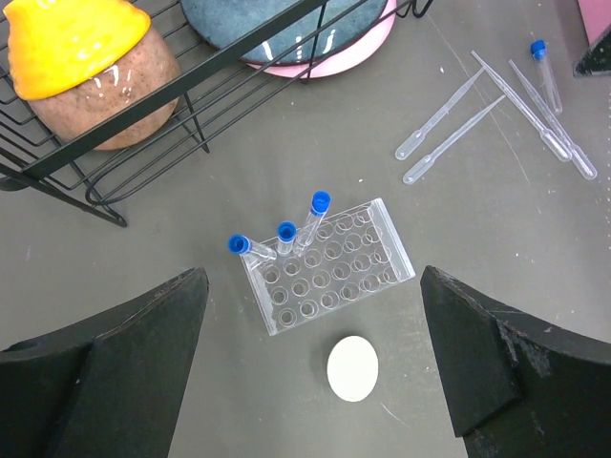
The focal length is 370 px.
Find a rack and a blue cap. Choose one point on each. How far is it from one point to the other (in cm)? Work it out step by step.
Rack: pixel (48, 164), depth ~ 19.9 cm
Blue cap: pixel (321, 200), depth ~ 27.5 cm
Gap in the image plane ~ 15.0 cm
Depth gap = 27.5 - 19.9 = 7.6 cm
Total distance = sqrt(gap in the image plane**2 + depth gap**2) = sqrt(15.0**2 + 7.6**2) = 16.8 cm
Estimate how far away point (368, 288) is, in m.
0.34
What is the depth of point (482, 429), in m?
0.10
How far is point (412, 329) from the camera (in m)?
0.34
